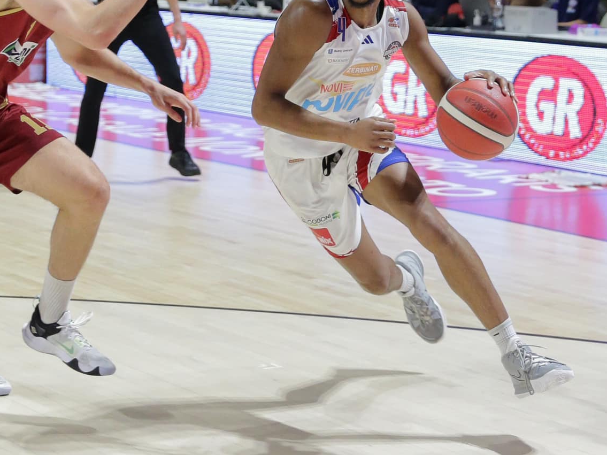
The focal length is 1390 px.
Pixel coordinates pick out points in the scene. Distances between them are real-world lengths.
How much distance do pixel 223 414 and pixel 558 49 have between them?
564 cm

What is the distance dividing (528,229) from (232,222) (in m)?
1.61

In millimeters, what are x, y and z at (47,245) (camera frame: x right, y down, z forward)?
(-1275, 88, 6923)

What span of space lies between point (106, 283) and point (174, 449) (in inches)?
89.0

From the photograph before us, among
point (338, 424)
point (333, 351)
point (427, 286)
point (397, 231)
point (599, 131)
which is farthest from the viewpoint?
point (599, 131)

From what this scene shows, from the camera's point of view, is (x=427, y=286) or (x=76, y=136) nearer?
(x=427, y=286)

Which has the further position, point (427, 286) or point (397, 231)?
point (397, 231)

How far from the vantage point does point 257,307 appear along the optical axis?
5.75 metres

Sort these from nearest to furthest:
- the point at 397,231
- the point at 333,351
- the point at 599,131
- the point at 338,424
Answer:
the point at 338,424 < the point at 333,351 < the point at 397,231 < the point at 599,131

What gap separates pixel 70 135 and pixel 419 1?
3238 mm

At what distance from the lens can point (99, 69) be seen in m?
4.35

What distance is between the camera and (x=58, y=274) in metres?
4.47

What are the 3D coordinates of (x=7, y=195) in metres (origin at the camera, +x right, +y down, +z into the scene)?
(-1.80, -0.19, 8.43)

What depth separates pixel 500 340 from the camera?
429 cm

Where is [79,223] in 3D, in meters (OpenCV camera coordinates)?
(-0.70, -0.01, 4.35)

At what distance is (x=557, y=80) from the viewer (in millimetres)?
9314

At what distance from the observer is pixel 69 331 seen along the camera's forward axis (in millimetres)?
4526

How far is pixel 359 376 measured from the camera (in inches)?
188

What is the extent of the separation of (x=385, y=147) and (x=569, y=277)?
2.61m

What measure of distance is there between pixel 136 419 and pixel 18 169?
85 cm

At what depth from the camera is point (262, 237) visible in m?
7.22

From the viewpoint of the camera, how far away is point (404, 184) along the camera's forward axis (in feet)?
14.3
